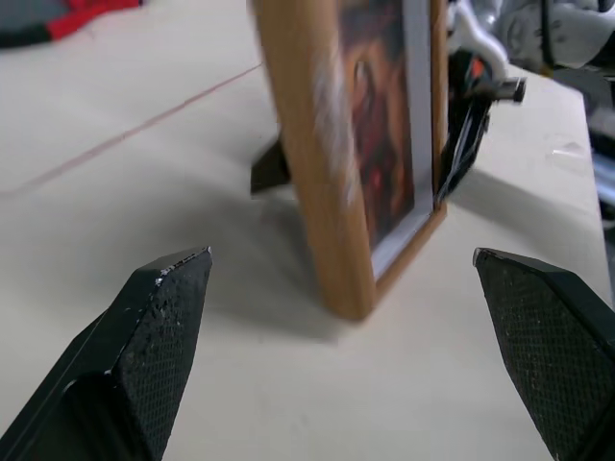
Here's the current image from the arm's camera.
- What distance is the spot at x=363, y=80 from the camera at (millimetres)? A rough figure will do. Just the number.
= 172
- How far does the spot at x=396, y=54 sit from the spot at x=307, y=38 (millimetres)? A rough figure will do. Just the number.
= 80
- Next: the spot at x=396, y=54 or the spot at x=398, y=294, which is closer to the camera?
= spot at x=396, y=54
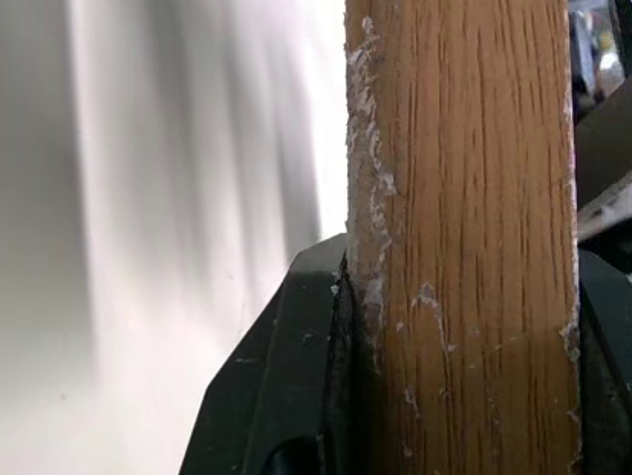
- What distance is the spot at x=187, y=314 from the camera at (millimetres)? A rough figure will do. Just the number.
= 198
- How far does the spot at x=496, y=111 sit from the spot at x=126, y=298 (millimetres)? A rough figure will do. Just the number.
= 126
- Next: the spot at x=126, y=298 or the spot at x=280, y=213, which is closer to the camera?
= spot at x=126, y=298
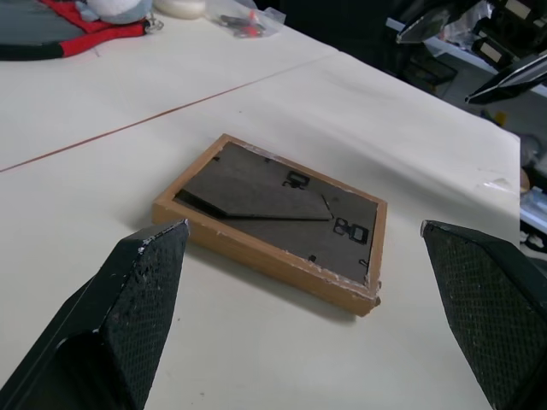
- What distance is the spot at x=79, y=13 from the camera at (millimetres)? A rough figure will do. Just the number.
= 435
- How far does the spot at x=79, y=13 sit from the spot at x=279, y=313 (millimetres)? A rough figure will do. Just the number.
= 465
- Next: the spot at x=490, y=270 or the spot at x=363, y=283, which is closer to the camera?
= spot at x=490, y=270
